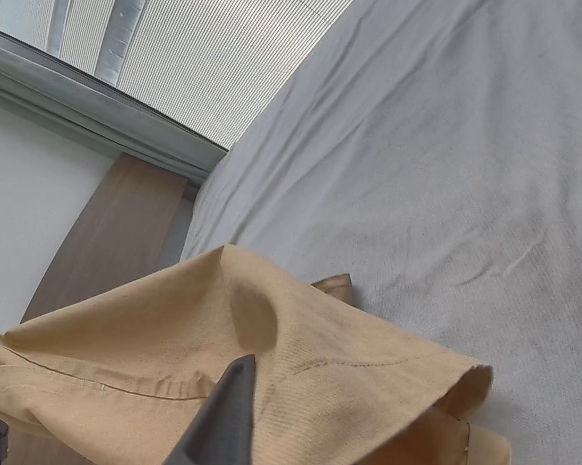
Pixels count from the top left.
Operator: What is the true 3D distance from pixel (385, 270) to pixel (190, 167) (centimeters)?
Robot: 127.4 centimeters or so.
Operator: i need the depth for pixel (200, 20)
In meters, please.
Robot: About 0.905 meters from the camera.
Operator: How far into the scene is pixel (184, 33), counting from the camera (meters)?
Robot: Around 0.942 meters.
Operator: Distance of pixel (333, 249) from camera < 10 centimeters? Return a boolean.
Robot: False
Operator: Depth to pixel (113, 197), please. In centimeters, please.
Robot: I'd say 111.6 centimeters.
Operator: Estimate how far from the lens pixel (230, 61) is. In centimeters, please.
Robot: Somewhere near 105.2 centimeters.
